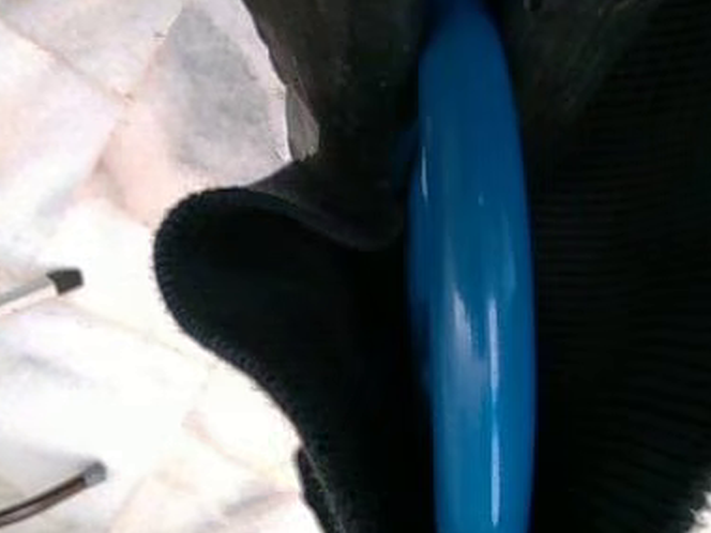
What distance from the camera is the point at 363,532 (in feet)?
0.25

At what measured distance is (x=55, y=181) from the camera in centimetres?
89.0

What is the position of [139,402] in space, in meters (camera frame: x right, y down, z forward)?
(-0.285, 0.179, 1.009)

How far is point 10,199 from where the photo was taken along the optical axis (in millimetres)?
902

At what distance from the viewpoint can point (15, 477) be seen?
1.07m

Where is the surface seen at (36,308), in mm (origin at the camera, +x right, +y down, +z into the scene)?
(-401, 52, 957)

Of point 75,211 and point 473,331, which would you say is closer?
point 473,331

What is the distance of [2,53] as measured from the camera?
0.83 meters

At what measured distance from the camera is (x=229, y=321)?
7.6cm

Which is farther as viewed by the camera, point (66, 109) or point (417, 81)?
point (66, 109)

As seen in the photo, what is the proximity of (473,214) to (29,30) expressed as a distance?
0.88 meters

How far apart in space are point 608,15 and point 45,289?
941 mm

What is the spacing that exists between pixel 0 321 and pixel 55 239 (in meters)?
0.14

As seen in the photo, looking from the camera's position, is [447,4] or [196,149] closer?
[447,4]

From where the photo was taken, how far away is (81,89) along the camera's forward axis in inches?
33.26

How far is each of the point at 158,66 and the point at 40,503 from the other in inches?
22.95

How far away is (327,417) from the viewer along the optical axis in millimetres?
78

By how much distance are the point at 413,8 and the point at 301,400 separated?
0.134ft

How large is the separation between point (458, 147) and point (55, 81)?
87.5 cm

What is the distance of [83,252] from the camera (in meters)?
0.93

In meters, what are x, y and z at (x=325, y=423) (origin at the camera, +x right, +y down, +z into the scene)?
(-0.003, 0.016, 0.078)
